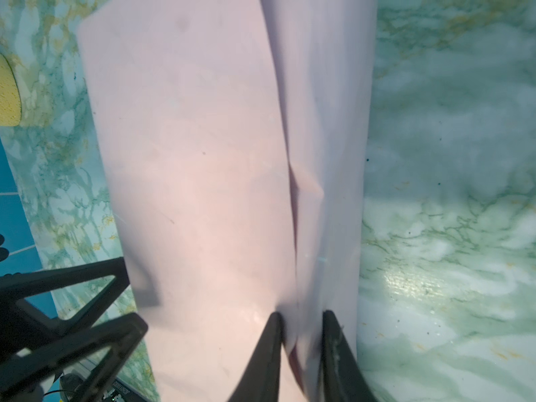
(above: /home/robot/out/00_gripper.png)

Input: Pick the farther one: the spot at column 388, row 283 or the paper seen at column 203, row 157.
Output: Of the spot at column 388, row 283 and the paper seen at column 203, row 157, the one with the larger depth is the spot at column 388, row 283.
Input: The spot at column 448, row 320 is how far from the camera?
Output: The camera sees the spot at column 448, row 320 at a depth of 12.4 cm.
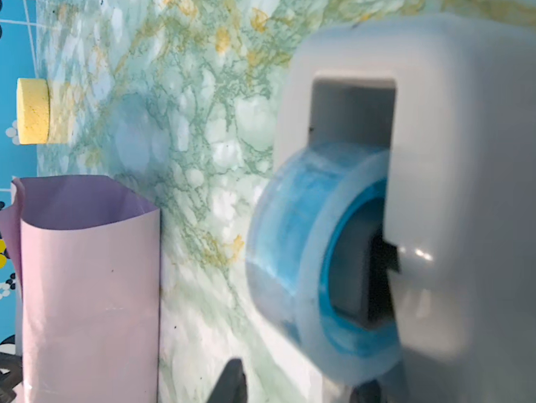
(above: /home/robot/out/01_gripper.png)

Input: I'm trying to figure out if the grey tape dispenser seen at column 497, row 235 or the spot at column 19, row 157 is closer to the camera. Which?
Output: In this photo, of the grey tape dispenser seen at column 497, row 235 and the spot at column 19, row 157, the one closer to the camera is the grey tape dispenser seen at column 497, row 235.
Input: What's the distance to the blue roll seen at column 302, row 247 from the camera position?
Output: The z-distance from the camera to the blue roll seen at column 302, row 247 is 7.4 cm.
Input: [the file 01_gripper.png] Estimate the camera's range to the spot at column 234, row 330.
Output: The z-distance from the camera to the spot at column 234, row 330 is 22.3 cm.
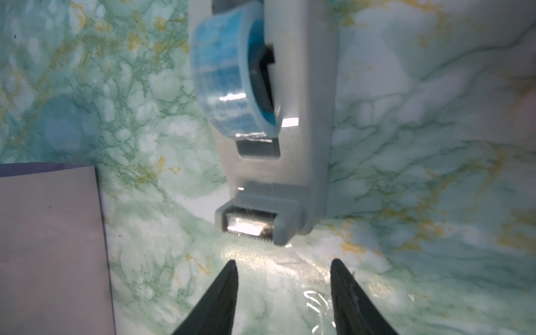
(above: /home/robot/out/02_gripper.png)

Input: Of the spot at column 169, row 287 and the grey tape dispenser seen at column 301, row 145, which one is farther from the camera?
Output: Of the grey tape dispenser seen at column 301, row 145 and the spot at column 169, row 287, the one sitting further away is the spot at column 169, row 287.
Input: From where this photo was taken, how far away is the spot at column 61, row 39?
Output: Measured from the camera, the spot at column 61, row 39 is 20.2 cm away.
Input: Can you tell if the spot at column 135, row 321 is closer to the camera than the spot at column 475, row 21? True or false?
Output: false
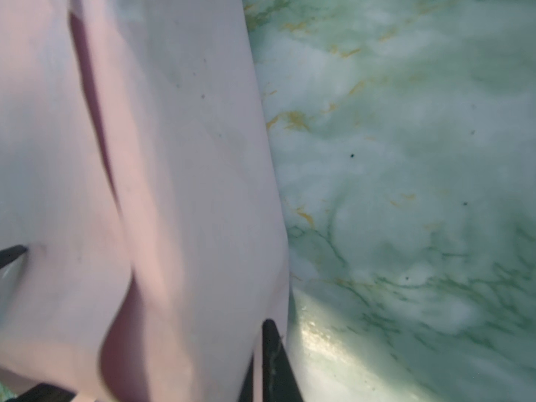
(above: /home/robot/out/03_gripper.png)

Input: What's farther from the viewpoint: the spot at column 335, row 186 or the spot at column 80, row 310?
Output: Of the two, the spot at column 335, row 186 and the spot at column 80, row 310, the farther is the spot at column 335, row 186.
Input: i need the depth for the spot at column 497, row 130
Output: The estimated depth of the spot at column 497, row 130 from the camera is 8.3 cm.
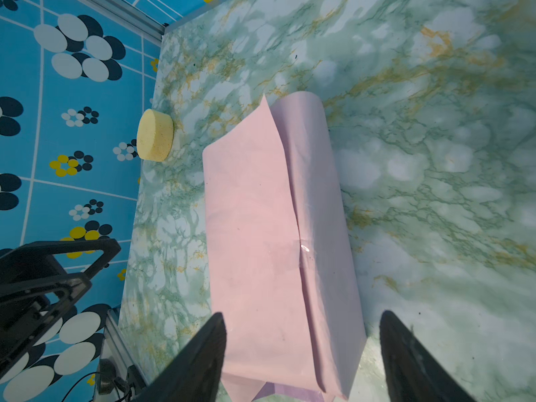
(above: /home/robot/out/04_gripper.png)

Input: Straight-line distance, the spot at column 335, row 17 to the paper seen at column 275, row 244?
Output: The actual distance between the spot at column 335, row 17 and the paper seen at column 275, row 244 is close to 24.7 cm.
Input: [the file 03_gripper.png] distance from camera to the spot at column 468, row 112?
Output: The distance from the camera to the spot at column 468, row 112 is 8.6 cm.
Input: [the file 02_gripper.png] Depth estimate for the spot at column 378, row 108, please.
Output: The distance between the lens and the spot at column 378, row 108 is 9.7 cm.
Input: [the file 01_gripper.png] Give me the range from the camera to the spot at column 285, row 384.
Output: The distance from the camera to the spot at column 285, row 384 is 19.0 cm.
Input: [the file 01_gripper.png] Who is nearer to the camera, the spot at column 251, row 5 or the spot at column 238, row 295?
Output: The nearer to the camera, of the spot at column 251, row 5 and the spot at column 238, row 295, is the spot at column 251, row 5.
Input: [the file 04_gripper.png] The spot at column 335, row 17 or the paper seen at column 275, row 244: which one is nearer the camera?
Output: In the comparison between the spot at column 335, row 17 and the paper seen at column 275, row 244, the closer to the camera is the paper seen at column 275, row 244.
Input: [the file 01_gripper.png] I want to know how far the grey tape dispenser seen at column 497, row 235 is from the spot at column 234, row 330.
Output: The distance separating the grey tape dispenser seen at column 497, row 235 and the spot at column 234, row 330 is roughly 17.4 cm.
